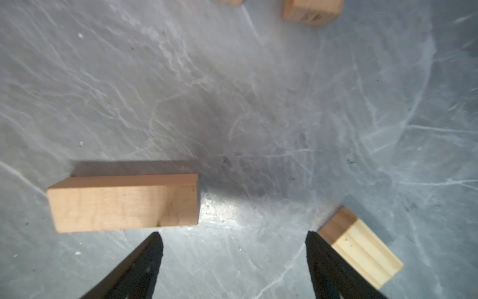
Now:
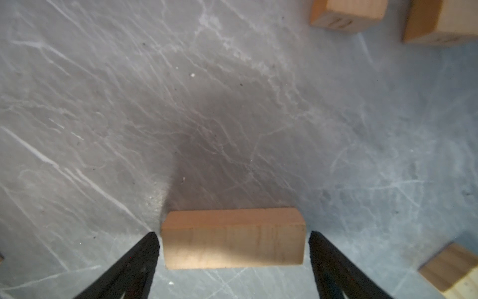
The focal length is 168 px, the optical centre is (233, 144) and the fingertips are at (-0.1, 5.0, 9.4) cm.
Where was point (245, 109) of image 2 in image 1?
[139, 74]
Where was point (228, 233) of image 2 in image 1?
[119, 193]
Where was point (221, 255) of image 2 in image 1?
[115, 216]
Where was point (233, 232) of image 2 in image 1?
[123, 192]
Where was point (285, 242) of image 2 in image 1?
[178, 202]
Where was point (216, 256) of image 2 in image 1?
[109, 218]
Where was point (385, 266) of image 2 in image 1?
[287, 230]
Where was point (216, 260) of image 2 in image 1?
[110, 222]
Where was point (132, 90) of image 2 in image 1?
[14, 46]
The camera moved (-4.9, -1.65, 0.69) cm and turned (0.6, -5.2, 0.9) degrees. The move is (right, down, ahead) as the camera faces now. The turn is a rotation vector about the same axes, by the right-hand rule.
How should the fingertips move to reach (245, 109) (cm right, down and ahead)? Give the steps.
In image 1: (139, 74)
Lens distortion: small
Corrected for the turn = (139, 74) rotated by (-0.6, 5.2, -0.9) degrees = (157, 80)
Disparity in x = 157 - 245 = -88 px
Pixels from centre = 157 - 233 = -76 px
Depth = (focal length · move right - pixels from centre · move ahead) / disparity = (168 · (-4.9) - (-76) · 0.69) / (-88) = (-823.2 - (-52.44)) / (-88) = -770.76 / (-88) = 8.8 cm
Right of the camera = (x - centre x) · depth / focal length = (245 - 233) · 8.8 / 168 = 0.6 cm
Down from the camera = (y - centre y) · depth / focal length = (109 - 144) · 8.8 / 168 = -1.8 cm
Offset = (right, down, depth) - fingertips = (0.6, -1.8, 8.8) - (-0.1, 5.0, 9.4) = (0.7, -6.8, -0.6) cm
Would the fingertips close on that exact spot? no
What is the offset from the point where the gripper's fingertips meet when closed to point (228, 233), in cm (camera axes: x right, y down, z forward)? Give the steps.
In image 1: (119, 193)
Lens distortion: small
Corrected for the turn = (119, 193) rotated by (-0.6, 5.2, -0.9) degrees = (140, 194)
Disparity in x = 140 - 228 = -88 px
Pixels from centre = 140 - 233 = -93 px
Depth = (focal length · move right - pixels from centre · move ahead) / disparity = (168 · (-4.9) - (-93) · 0.69) / (-88) = (-823.2 - (-64.17)) / (-88) = -759.03 / (-88) = 8.6 cm
Right of the camera ≈ -0.2 cm
Down from the camera ≈ 4.3 cm
Offset = (right, down, depth) - fingertips = (-0.2, 4.3, 8.6) - (-0.1, 5.0, 9.4) = (-0.1, -0.7, -0.8) cm
Would the fingertips close on that exact spot? maybe
